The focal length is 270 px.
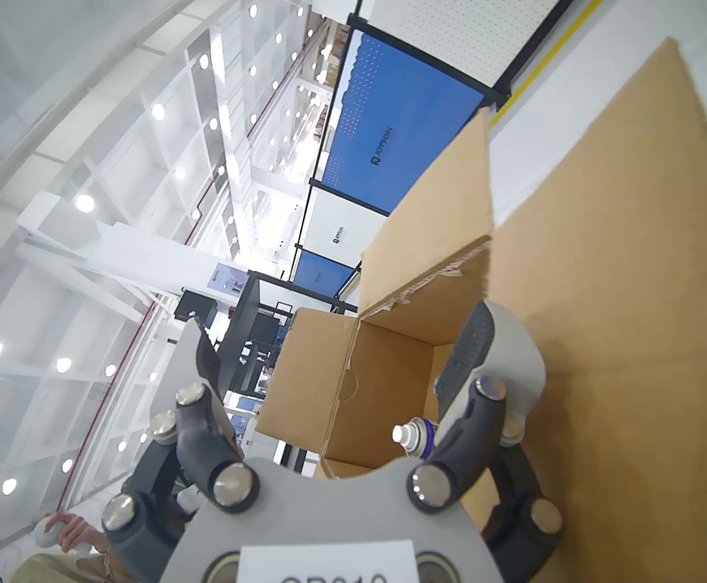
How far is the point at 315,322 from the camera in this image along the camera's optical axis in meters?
0.472

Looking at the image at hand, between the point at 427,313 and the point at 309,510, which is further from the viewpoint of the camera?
the point at 427,313

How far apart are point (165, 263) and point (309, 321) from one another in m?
4.027

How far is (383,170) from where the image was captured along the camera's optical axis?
2690 mm

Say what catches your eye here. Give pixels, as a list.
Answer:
- spray can [411,435]

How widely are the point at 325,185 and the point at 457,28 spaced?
70.92 inches

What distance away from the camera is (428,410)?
1.420ft

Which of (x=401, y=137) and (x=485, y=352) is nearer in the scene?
(x=485, y=352)

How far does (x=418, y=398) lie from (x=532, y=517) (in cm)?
41.2

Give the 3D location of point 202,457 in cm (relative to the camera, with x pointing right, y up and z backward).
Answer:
(-3.4, -4.0, -6.4)

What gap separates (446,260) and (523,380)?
6.33 inches

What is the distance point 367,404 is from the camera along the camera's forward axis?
1.386 feet

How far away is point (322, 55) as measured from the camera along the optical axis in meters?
5.951

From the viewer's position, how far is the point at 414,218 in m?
0.298

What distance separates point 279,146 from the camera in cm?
614.7

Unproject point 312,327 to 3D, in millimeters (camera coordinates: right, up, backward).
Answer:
(-53, -65, -469)

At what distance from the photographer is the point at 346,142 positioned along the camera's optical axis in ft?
8.154

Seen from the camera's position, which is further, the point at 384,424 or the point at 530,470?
the point at 384,424
